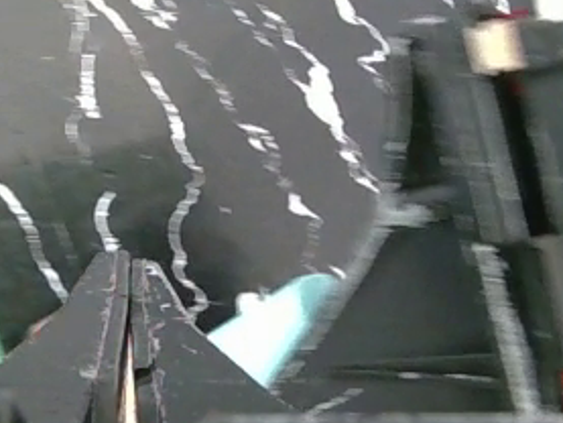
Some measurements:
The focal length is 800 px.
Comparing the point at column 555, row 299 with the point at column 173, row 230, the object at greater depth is the point at column 173, row 230.
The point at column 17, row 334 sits 24.3 cm from the camera.
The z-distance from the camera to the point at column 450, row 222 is 18.2 cm.
